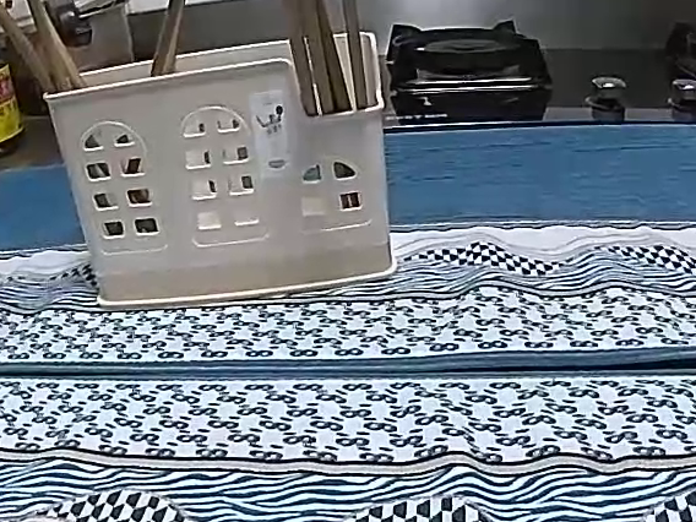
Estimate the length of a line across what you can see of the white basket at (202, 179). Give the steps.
Real span ≈ 18.7 cm
Edge pixels: (73, 195), (383, 152)
Apparent span = √((383 - 73)² + (195 - 152)²) = 313 px
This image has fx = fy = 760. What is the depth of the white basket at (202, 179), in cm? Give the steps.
Depth = focal length × real span / apparent span = 760 × 18.7 / 313 = 45.4 cm
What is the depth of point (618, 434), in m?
0.32
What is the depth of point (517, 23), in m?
1.11
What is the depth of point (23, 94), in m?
1.09
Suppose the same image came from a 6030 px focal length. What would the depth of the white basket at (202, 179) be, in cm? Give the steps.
Depth = focal length × real span / apparent span = 6030 × 18.7 / 313 = 360.3 cm
